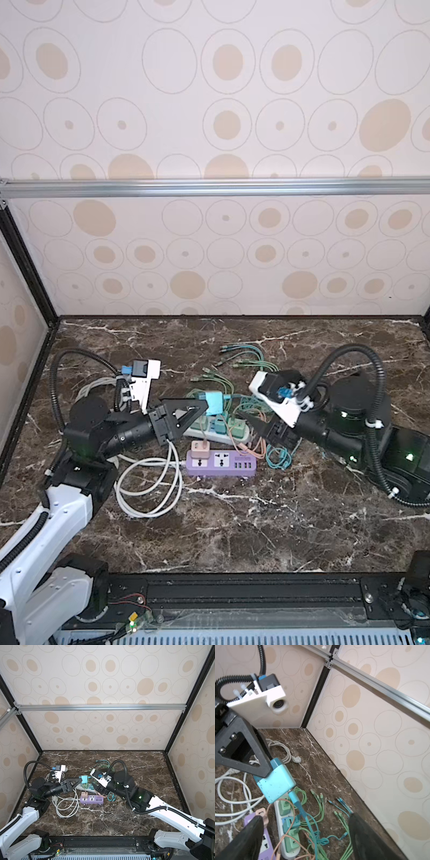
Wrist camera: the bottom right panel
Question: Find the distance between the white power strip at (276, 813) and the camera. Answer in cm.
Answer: 37.3

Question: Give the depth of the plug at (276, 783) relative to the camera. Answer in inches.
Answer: 5.9

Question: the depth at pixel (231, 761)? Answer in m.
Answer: 0.138

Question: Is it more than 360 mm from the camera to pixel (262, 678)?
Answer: No

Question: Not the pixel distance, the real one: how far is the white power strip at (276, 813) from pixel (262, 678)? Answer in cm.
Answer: 35.5

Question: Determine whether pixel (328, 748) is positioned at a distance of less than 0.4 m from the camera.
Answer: No

